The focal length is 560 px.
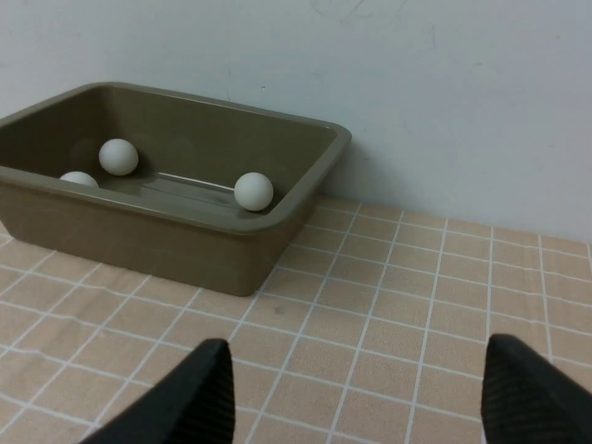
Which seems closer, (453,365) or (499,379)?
(499,379)

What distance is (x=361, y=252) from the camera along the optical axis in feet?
1.754

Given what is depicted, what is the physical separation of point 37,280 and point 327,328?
9.62 inches

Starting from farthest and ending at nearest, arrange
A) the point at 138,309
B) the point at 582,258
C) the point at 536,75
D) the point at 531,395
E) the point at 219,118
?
the point at 219,118, the point at 582,258, the point at 536,75, the point at 138,309, the point at 531,395

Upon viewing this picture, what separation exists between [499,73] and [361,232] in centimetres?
20.0

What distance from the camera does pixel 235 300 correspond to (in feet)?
1.542

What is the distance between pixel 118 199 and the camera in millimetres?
422

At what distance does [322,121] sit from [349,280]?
6.90 inches

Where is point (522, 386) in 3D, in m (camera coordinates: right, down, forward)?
(0.038, 0.028, 0.092)

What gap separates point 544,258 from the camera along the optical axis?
1.756ft

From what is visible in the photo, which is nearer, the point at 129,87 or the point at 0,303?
the point at 0,303

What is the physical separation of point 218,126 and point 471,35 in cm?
27.1

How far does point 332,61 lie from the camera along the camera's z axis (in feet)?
1.832

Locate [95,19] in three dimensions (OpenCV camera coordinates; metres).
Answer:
(-0.210, -0.214, 0.618)

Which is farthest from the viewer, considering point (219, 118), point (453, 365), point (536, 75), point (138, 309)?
point (219, 118)

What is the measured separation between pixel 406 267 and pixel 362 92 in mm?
183

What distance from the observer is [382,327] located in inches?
17.47

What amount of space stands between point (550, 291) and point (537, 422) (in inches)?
17.61

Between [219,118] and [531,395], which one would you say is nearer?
[531,395]

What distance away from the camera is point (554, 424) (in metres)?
0.081

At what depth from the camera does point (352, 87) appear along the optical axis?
0.564 meters

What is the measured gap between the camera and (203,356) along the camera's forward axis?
0.107 meters

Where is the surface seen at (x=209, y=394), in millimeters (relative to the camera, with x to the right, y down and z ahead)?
(-15, 31, 101)
